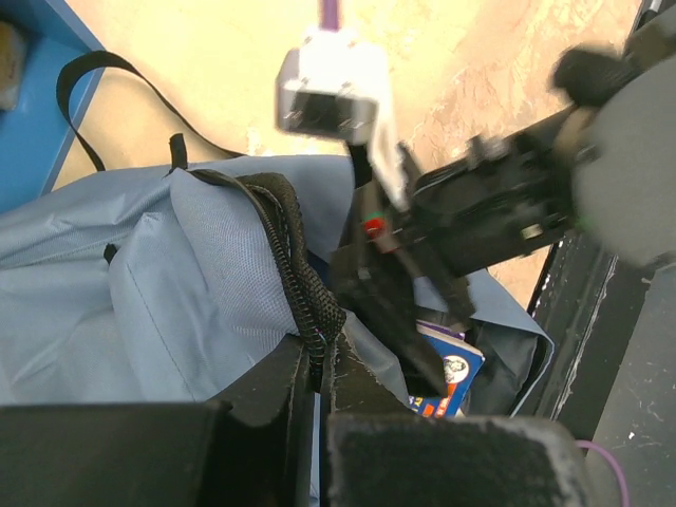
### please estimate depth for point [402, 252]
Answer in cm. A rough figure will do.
18

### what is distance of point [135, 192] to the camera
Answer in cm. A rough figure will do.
30

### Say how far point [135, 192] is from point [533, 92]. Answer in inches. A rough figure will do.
16

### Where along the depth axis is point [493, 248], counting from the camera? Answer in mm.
188

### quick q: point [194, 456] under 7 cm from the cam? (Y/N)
Y

